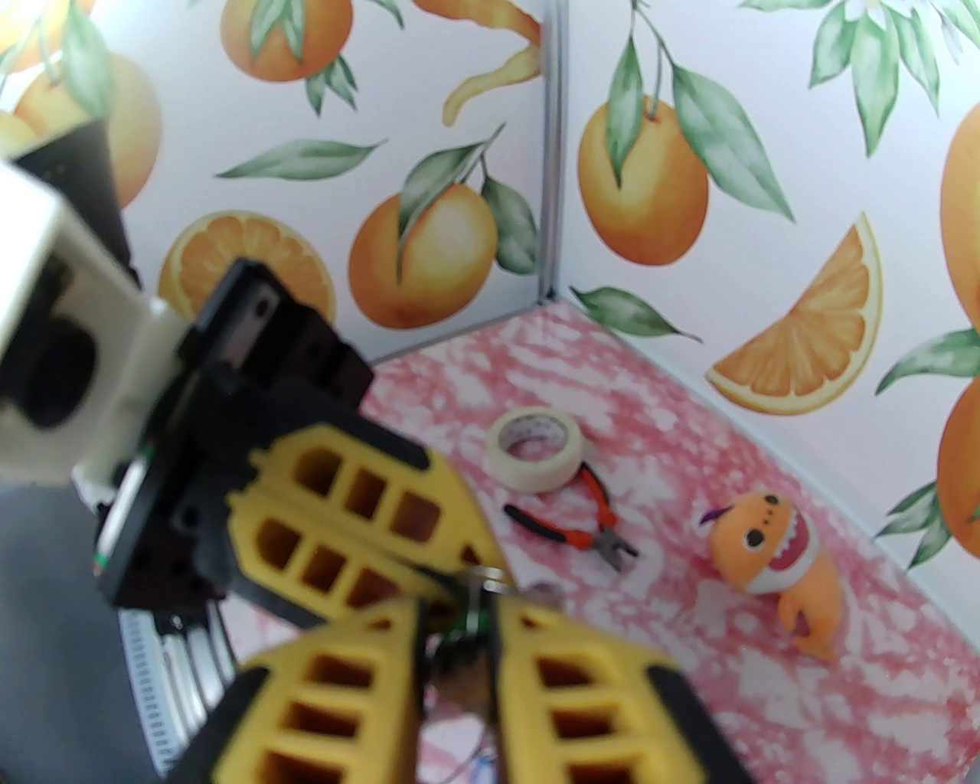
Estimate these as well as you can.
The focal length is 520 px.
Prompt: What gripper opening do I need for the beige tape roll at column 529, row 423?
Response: Best guess: 11.4 cm.

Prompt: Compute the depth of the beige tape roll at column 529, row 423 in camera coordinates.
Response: It's about 64.1 cm away.

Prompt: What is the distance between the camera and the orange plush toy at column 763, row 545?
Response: About 40.8 cm from the camera.

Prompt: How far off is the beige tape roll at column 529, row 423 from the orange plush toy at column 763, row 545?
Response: I'd say 33.0 cm.

